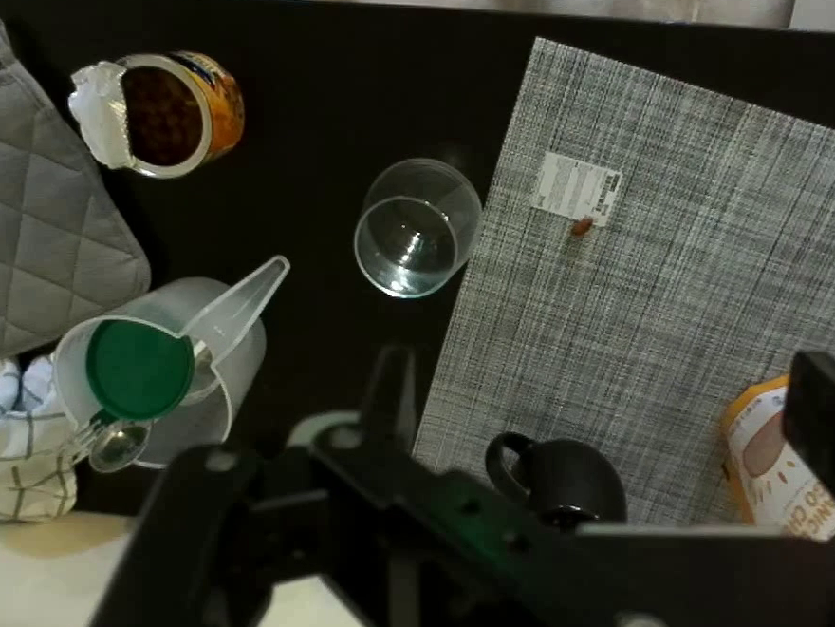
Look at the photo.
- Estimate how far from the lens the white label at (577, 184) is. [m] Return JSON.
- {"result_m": 0.543}
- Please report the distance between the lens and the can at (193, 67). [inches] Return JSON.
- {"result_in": 19.7}
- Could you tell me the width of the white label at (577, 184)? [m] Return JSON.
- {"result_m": 0.062}
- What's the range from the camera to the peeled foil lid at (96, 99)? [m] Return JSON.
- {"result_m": 0.492}
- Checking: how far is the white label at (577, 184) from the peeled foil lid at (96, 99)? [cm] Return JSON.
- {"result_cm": 35.6}
